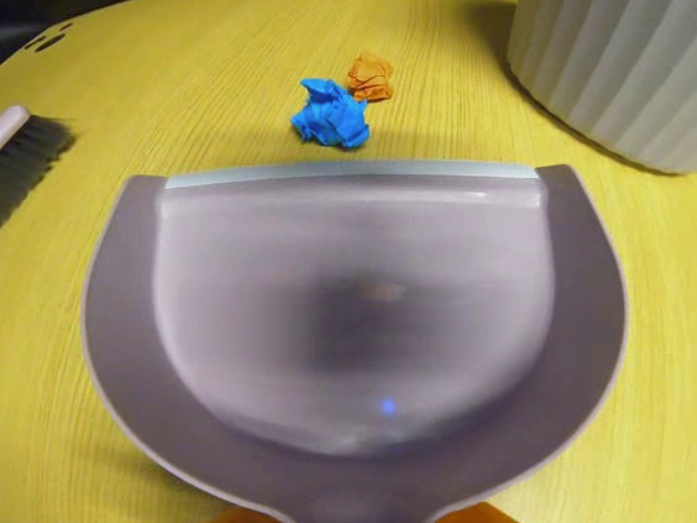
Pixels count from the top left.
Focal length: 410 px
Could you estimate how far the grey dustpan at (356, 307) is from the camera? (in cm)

Around 15.3 centimetres.

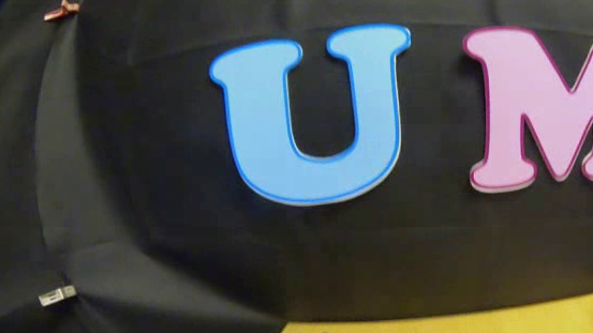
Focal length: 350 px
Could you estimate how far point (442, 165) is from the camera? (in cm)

Around 47.9 centimetres.

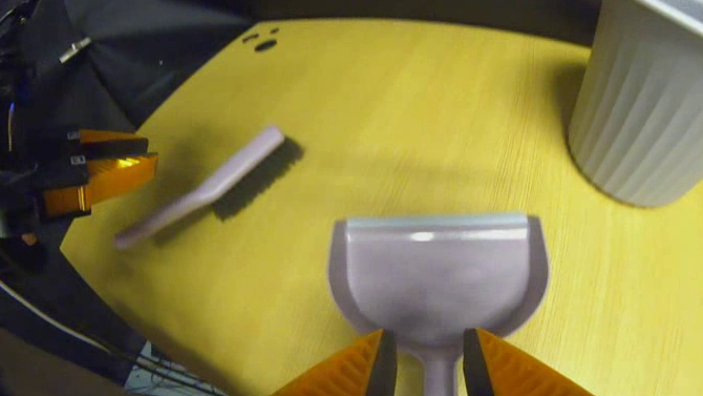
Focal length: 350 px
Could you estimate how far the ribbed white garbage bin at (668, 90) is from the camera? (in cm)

Around 11.5 centimetres.

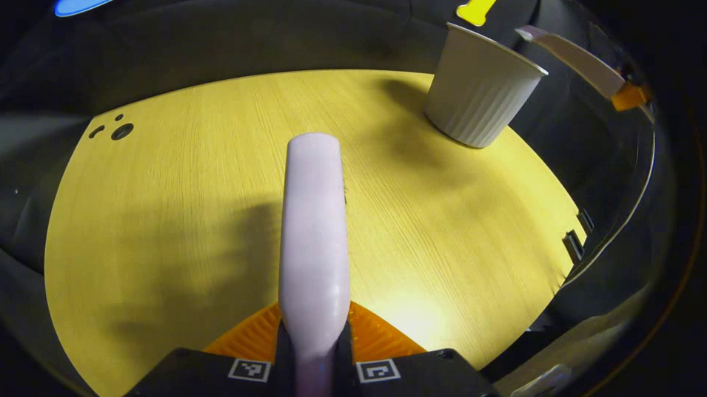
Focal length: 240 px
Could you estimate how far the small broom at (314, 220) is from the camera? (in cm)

Around 12.5 centimetres.

